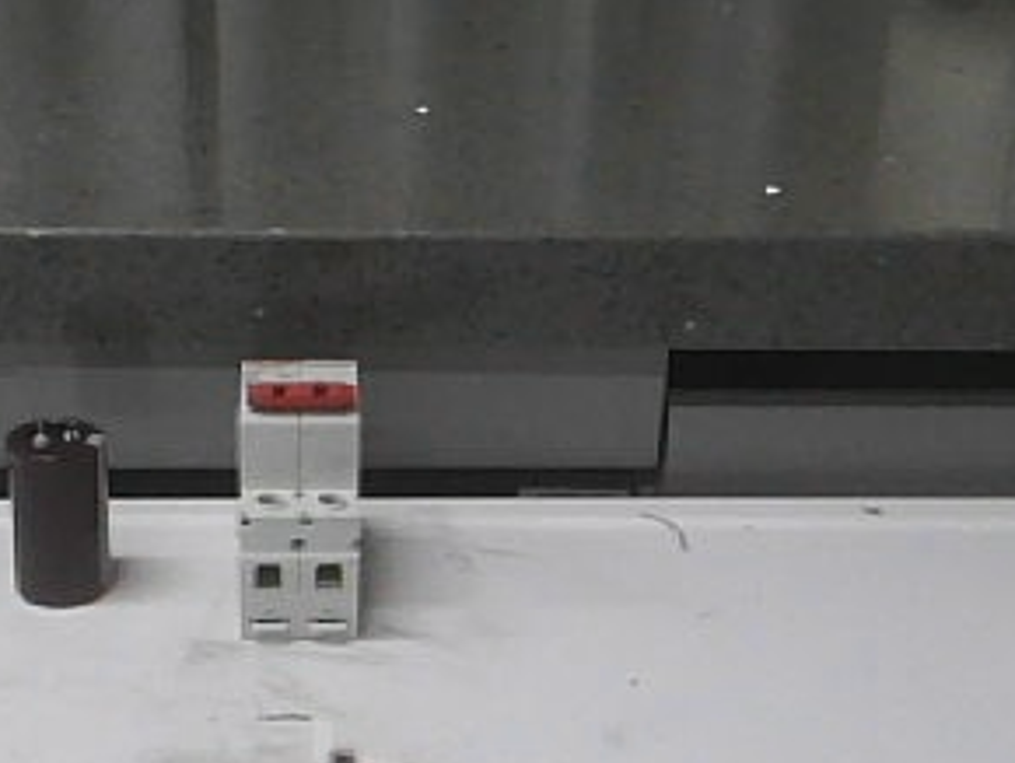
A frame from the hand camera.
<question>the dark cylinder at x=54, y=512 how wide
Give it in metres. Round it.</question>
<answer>0.03 m.</answer>
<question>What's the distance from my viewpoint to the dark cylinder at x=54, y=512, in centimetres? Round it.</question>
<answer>52 cm.</answer>
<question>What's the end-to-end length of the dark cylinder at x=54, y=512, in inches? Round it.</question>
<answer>2 in.</answer>
